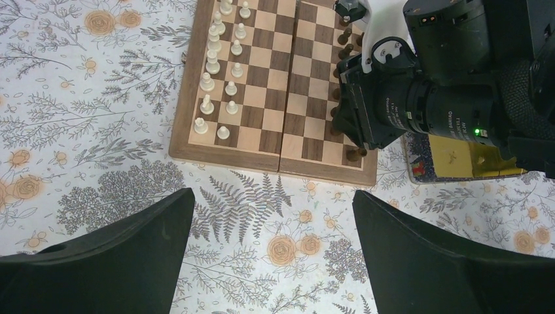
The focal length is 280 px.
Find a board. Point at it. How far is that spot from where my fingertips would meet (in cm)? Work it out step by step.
Where the fingertips would meet: at (274, 195), depth ≈ 14.9 cm
Board: at (249, 150), depth ≈ 37.6 cm
Forward = object depth - fingertip depth = 37.6 - 14.9 = 22.7 cm
Right of the fingertips ≈ -3.7 cm
Down from the fingertips ≈ -3.1 cm
Straight-line distance = √(forward² + right² + down²) = √(22.7² + (-3.7)² + (-3.1)²) = 23.2 cm
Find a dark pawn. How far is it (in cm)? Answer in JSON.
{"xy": [343, 37], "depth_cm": 42.5}
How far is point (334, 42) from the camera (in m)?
0.433
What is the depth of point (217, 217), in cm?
37.7
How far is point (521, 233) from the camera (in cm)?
46.1
